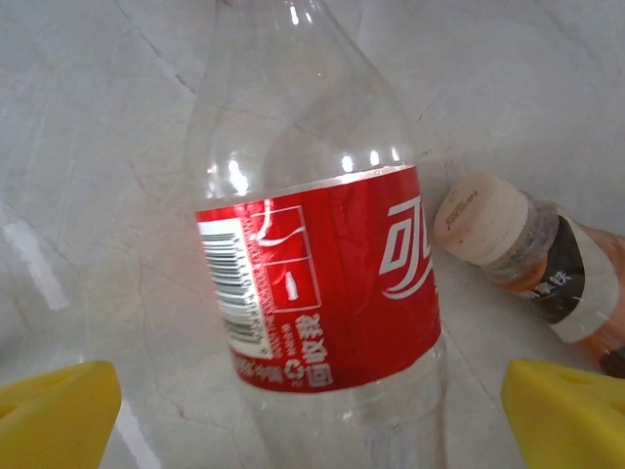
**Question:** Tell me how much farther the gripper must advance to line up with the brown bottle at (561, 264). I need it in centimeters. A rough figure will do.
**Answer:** about 5 centimeters

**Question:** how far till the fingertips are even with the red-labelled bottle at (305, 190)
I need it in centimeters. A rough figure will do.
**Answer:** about 1 centimeter

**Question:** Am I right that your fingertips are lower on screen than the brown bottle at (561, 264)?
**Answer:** yes

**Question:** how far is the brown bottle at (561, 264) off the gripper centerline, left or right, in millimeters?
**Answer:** right by 87 millimeters

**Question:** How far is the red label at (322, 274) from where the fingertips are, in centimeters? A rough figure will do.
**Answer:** about 3 centimeters

